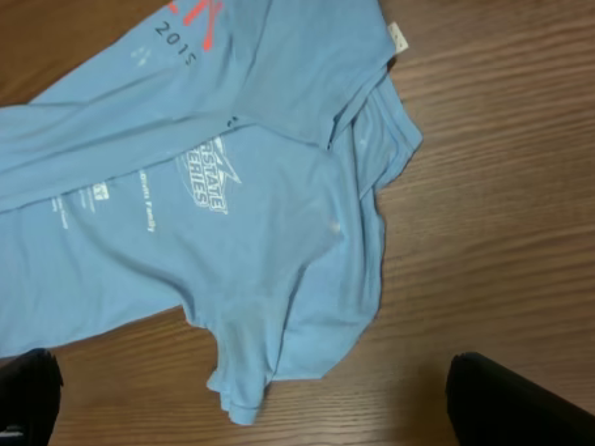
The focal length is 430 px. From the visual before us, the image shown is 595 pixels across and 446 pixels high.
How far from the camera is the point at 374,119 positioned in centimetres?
38.9

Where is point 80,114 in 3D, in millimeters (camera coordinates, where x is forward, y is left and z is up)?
(454, 246, 123)

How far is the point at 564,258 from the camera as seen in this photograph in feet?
1.186

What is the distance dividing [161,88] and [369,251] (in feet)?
0.888

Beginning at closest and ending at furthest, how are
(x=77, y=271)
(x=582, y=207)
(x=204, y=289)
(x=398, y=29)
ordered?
(x=582, y=207) < (x=398, y=29) < (x=204, y=289) < (x=77, y=271)

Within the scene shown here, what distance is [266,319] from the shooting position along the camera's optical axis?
409 millimetres

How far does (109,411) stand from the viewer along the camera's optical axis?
459mm

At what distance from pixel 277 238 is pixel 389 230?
0.103 meters

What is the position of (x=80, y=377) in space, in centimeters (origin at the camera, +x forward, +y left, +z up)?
(46.6, 25.1, -17.9)

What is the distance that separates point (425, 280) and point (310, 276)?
0.101 m

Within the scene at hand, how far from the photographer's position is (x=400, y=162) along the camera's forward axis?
385 millimetres

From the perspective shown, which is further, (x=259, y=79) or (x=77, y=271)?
(x=77, y=271)

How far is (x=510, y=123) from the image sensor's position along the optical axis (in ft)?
1.204

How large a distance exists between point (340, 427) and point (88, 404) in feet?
0.941

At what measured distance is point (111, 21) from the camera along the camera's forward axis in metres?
0.446

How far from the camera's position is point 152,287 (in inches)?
17.26

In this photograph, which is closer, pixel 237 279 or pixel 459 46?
pixel 459 46

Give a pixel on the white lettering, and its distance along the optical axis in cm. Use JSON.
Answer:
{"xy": [208, 168], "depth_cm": 42.5}
